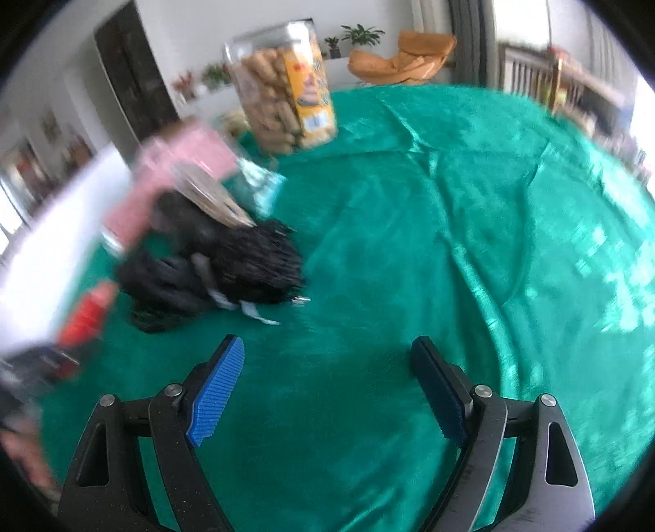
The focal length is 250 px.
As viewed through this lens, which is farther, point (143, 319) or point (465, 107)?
point (465, 107)

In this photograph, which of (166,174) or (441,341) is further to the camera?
(166,174)

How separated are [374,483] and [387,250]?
0.131m

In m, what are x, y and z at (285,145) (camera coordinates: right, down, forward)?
(-0.043, -0.138, 0.253)

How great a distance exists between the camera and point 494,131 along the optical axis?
0.794 ft

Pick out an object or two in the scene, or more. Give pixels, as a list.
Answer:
- pink bag [168,176]
- red pouch [86,315]

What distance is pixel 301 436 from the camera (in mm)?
99

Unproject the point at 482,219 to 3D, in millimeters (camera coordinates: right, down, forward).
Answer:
(115, -37, 155)

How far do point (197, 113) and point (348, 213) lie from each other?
308.7cm

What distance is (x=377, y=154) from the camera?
0.233 meters

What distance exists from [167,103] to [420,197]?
3330 mm

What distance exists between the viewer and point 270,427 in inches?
4.08

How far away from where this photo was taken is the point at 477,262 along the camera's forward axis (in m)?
0.135

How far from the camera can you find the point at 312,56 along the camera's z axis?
19.6 cm

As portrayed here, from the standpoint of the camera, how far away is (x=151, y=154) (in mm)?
224

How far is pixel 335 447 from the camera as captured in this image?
93 millimetres

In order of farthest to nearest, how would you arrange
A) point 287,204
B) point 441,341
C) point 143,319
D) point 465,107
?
point 465,107 > point 287,204 > point 143,319 > point 441,341

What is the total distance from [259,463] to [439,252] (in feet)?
0.510
